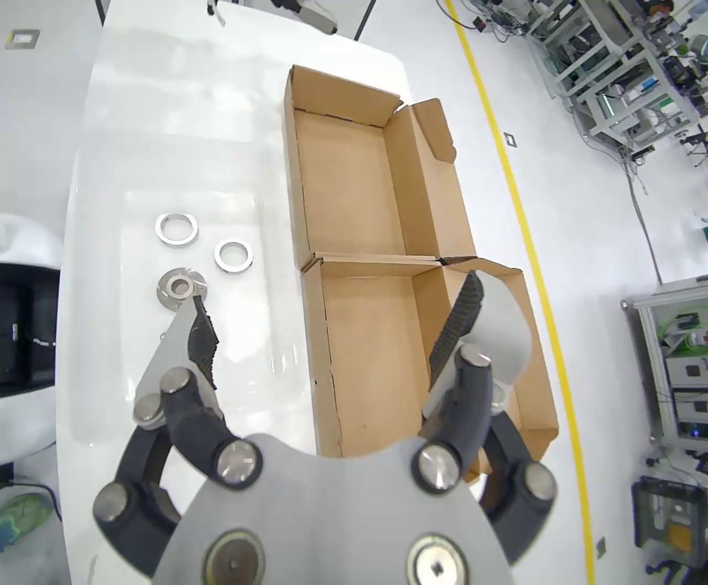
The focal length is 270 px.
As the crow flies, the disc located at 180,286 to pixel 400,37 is 252.5 cm.
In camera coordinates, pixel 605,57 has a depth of 239.3 cm.
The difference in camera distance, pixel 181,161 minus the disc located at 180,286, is 5.0 cm.
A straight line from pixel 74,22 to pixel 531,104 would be 339.5 cm long.
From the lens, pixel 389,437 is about 38.9 cm away.
